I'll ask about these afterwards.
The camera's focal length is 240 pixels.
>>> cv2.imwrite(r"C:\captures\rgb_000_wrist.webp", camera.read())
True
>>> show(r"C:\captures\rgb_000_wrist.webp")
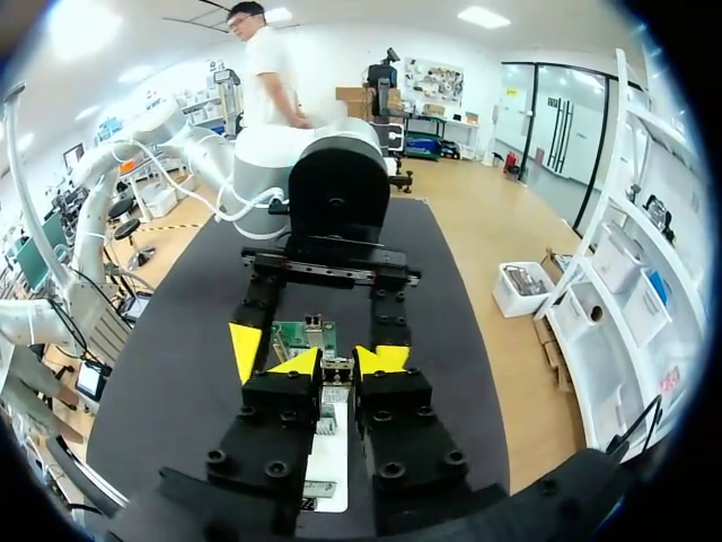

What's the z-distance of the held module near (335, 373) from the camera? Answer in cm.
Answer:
11.1
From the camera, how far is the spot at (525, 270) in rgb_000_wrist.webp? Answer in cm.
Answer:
125.1
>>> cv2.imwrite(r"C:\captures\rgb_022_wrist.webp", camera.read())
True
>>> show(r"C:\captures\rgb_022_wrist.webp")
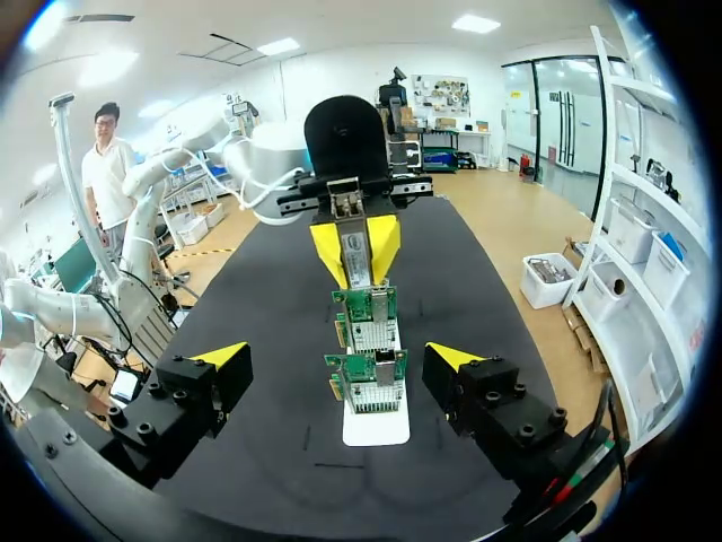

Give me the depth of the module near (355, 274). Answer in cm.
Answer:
12.8
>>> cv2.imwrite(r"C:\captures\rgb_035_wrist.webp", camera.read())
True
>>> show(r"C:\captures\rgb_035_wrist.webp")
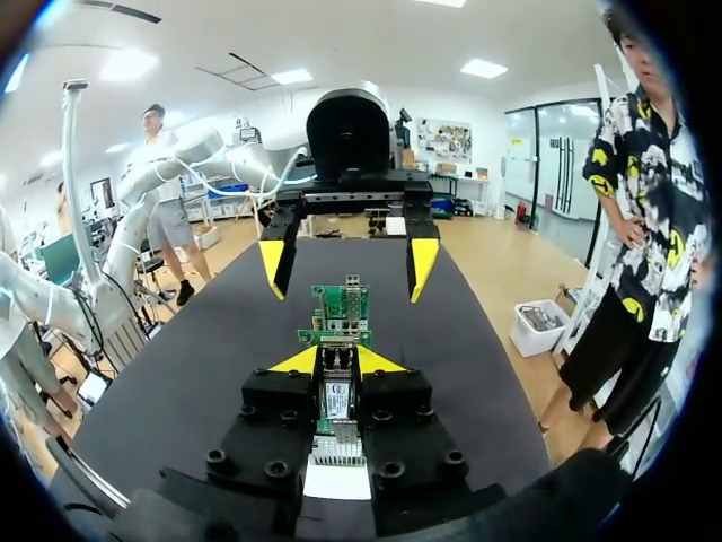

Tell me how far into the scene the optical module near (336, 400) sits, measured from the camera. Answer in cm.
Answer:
10.6
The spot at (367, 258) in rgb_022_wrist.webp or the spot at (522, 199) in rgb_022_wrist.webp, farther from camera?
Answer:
spot at (522, 199) in rgb_022_wrist.webp
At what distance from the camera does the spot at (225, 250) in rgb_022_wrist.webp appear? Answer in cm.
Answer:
241.5
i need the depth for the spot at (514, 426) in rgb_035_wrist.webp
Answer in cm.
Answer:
19.0
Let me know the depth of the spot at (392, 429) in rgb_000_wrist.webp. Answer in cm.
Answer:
6.2
